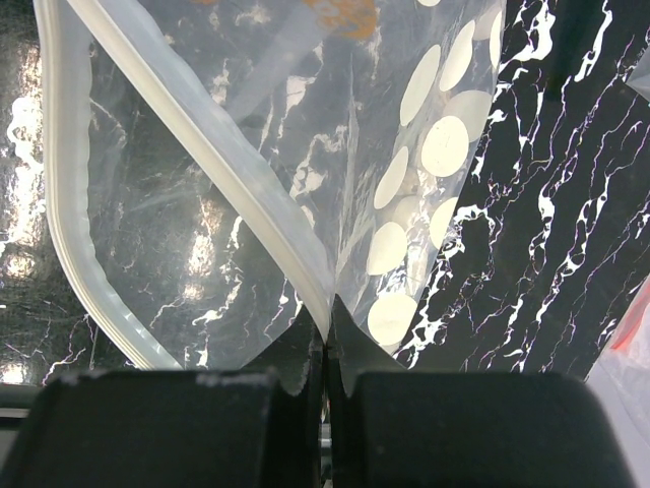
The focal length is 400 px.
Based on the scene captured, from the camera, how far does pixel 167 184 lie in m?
0.26

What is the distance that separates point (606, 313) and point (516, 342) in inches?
4.60

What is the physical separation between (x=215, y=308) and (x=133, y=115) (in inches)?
5.75

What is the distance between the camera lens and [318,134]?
276 millimetres

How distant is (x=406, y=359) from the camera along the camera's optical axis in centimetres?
37.9

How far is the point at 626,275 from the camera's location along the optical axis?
0.42 m

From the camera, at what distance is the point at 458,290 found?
0.36 m

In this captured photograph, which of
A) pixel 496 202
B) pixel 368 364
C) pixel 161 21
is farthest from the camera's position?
pixel 496 202

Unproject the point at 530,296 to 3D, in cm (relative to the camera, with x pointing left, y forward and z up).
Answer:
(-20.0, 39.1, -4.7)

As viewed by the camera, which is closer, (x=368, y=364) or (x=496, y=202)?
(x=368, y=364)

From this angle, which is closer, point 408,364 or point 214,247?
point 214,247

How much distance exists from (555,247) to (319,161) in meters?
0.25

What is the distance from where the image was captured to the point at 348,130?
0.28 meters

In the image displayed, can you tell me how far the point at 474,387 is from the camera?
0.107 feet

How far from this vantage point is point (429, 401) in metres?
0.03

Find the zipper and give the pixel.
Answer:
(199,134)

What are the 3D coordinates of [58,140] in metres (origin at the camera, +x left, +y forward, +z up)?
(0.156, 0.226, 0.062)

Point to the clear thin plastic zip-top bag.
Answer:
(437, 142)

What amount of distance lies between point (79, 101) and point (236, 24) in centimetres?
10.2
